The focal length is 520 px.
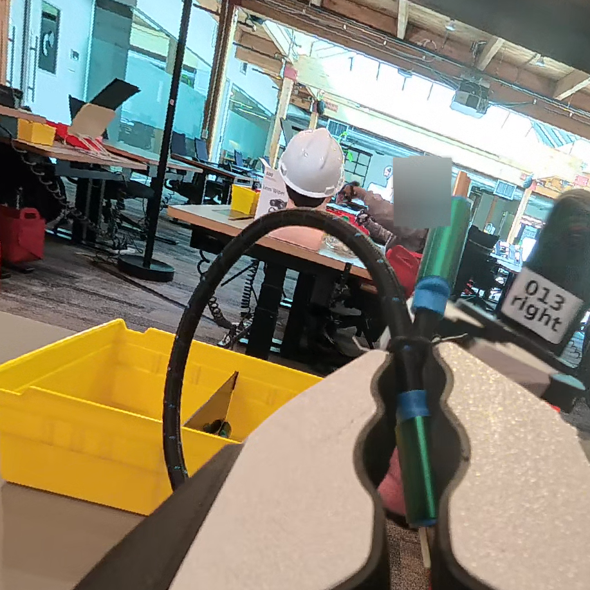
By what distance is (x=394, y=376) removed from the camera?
129 mm

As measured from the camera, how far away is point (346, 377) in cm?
11.0

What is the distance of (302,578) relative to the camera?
0.065 m

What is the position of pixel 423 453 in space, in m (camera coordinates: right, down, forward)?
(0.032, 0.040, 0.120)

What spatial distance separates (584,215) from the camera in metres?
0.254

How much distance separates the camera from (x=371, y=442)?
0.092 metres

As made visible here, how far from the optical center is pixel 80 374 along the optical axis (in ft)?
1.946

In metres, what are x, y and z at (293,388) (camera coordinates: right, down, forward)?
(0.003, 0.120, 0.634)

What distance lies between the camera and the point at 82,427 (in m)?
0.458

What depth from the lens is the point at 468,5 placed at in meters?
3.990

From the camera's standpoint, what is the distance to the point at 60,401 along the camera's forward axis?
454 millimetres
